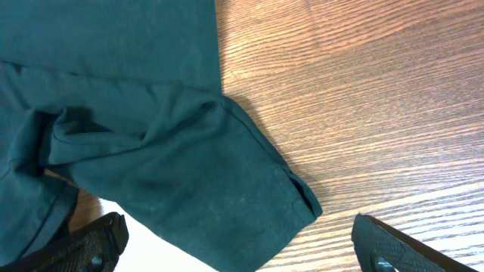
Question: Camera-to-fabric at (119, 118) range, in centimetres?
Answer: 23.5

